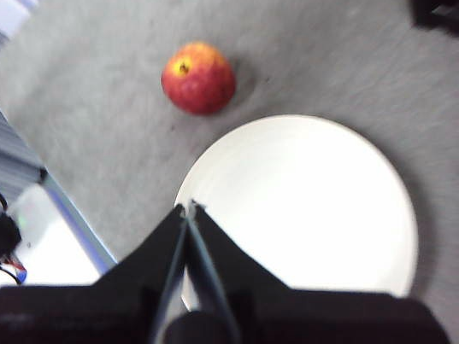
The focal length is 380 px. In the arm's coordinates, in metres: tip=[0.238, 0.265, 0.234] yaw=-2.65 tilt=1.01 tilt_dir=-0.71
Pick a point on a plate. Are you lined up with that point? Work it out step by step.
Plate: pixel (302, 192)
Going straight down, the gripper lands at: (329, 301)
Gap right in the image: about -0.007 m
Gap up in the image: about 0.089 m
Image right, in the arm's axes = (cos(yaw), sin(yaw)) = (cos(-2.65), sin(-2.65)) = (-0.882, -0.472)
Image up, in the arm's axes = (-sin(yaw), cos(yaw)) = (0.472, -0.882)
Move = gap right * image right + gap up * image up = -0.007 * (-0.882, -0.472) + 0.089 * (0.472, -0.882) = (0.048, -0.075) m
New position = tip + move = (0.238, 0.265) + (0.048, -0.075) = (0.286, 0.190) m
Length of the move = sqrt(0.048^2 + (-0.075)^2) = 0.089 m
Lined up (within 0.02 m)? 0.089 >= 0.02, so no
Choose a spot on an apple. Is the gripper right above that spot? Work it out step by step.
Apple: pixel (197, 78)
Going straight down, the gripper lands at: (329, 301)
Gap right in the image: about -0.077 m
Gap up in the image: about 0.198 m
Image right, in the arm's axes = (cos(yaw), sin(yaw)) = (cos(-2.65), sin(-2.65)) = (-0.882, -0.472)
Image up, in the arm's axes = (-sin(yaw), cos(yaw)) = (0.472, -0.882)
Move = gap right * image right + gap up * image up = -0.077 * (-0.882, -0.472) + 0.198 * (0.472, -0.882) = (0.161, -0.138) m
New position = tip + move = (0.238, 0.265) + (0.161, -0.138) = (0.399, 0.127) m
Length of the move = sqrt(0.161^2 + (-0.138)^2) = 0.212 m
Lined up (within 0.02 m)? 0.212 >= 0.02, so no
